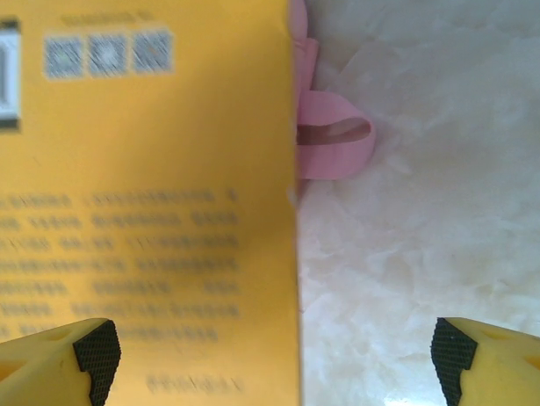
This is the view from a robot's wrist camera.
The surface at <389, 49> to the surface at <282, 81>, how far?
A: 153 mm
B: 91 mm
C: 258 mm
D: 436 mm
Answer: A: 153 mm
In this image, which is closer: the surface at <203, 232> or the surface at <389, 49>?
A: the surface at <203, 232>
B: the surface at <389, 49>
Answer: A: the surface at <203, 232>
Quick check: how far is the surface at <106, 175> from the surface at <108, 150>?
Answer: 8 mm
